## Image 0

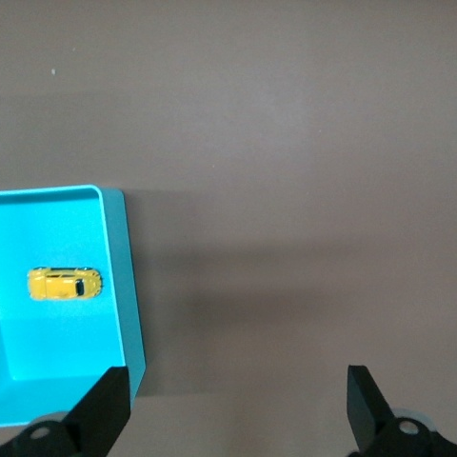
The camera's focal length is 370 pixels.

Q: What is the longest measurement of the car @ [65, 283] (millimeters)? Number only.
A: 103
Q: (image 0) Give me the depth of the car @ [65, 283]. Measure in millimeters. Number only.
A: 546
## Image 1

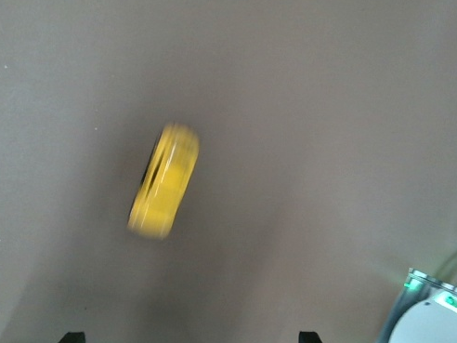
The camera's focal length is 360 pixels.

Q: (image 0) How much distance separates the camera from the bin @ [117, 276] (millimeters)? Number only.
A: 492
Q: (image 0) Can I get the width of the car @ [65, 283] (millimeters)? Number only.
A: 47
